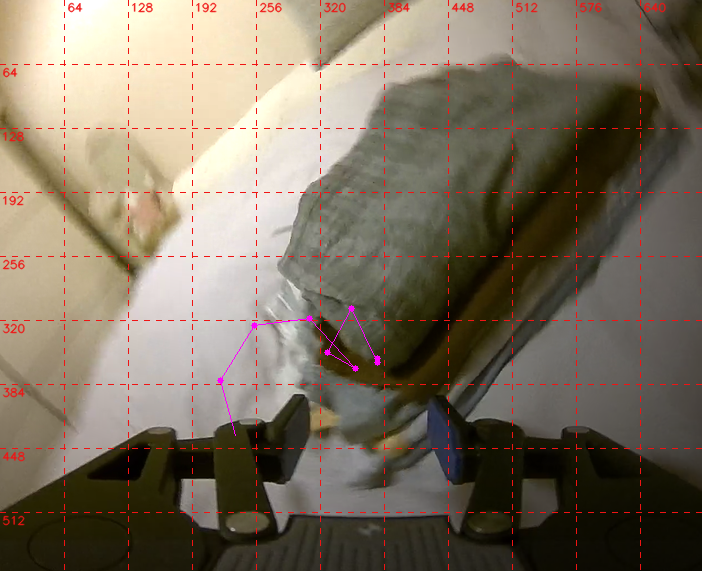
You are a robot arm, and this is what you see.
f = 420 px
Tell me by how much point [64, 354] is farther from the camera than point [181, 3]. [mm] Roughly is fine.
595 mm.

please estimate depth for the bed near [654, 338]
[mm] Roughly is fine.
145 mm.

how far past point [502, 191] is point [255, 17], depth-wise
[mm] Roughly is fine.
828 mm.

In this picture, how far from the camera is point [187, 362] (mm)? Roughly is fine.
503 mm.

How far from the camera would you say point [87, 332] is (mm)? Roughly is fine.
1771 mm.

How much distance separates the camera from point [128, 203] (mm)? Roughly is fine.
1693 mm.

